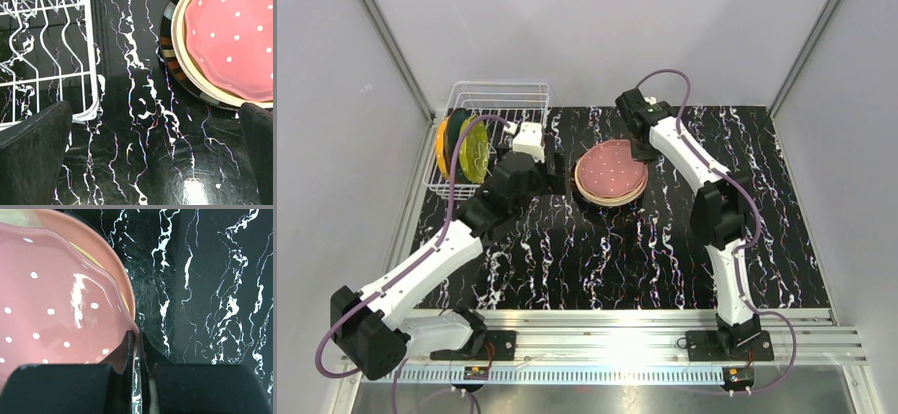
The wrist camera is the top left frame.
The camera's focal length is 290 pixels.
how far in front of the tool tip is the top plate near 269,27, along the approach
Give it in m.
About 0.198 metres, forward only.
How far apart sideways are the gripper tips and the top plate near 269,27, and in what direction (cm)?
It's 13.6 centimetres right.
